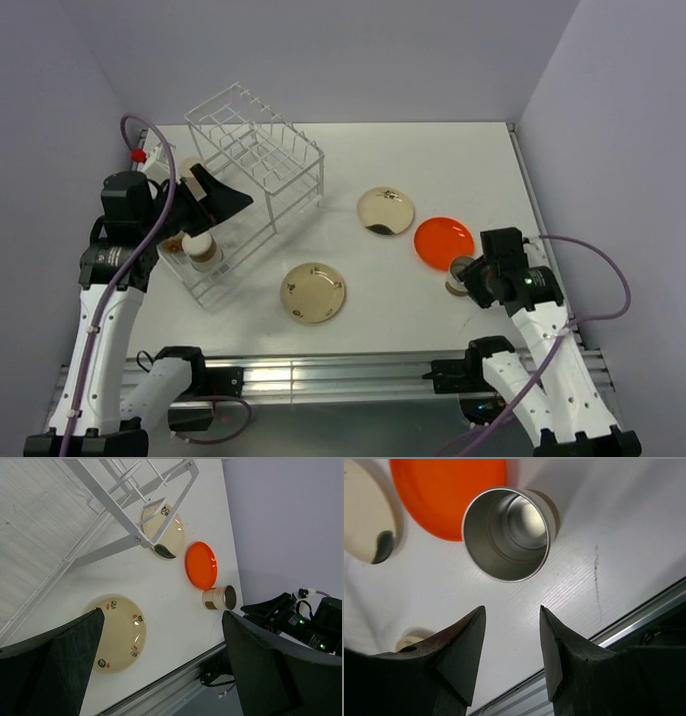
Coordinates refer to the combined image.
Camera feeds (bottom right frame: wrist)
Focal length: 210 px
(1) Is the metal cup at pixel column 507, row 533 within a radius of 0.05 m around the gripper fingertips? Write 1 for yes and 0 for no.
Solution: 0
